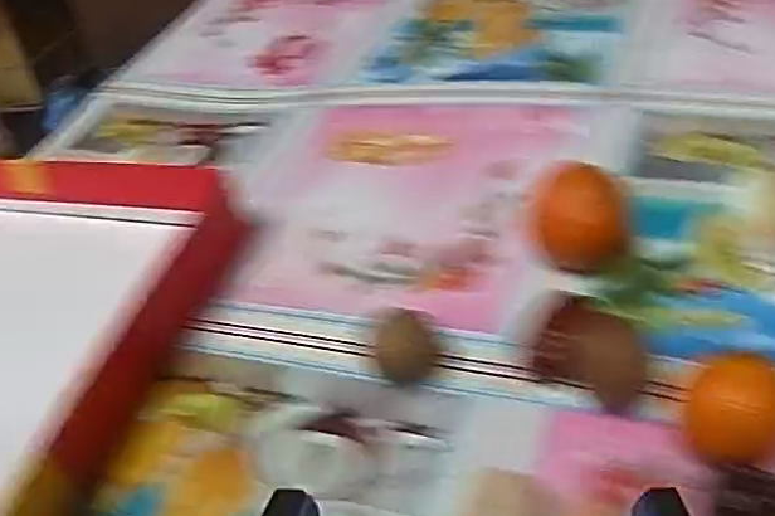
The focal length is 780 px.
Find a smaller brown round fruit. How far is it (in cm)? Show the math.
Location: (405, 340)
Opposite edges: (390, 310), (419, 382)
Span in pixels = sqrt((419 - 390)^2 + (382 - 310)^2) = 78 px
True span ≈ 2.2 cm
Depth = focal length * true span / span in pixels = 780 * 2.2 / 78 = 22.0 cm
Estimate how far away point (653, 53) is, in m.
0.343
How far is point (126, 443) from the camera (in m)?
0.232
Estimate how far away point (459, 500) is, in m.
0.198
